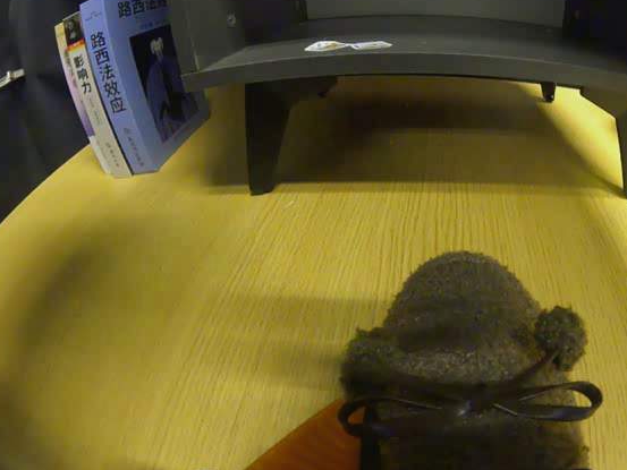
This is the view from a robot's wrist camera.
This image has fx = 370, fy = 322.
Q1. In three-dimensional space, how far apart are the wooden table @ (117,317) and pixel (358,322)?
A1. 18.0 cm

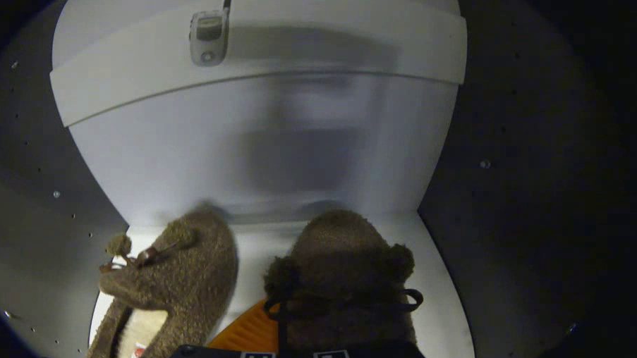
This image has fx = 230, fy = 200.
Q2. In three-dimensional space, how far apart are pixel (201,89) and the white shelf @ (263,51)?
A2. 4.8 cm

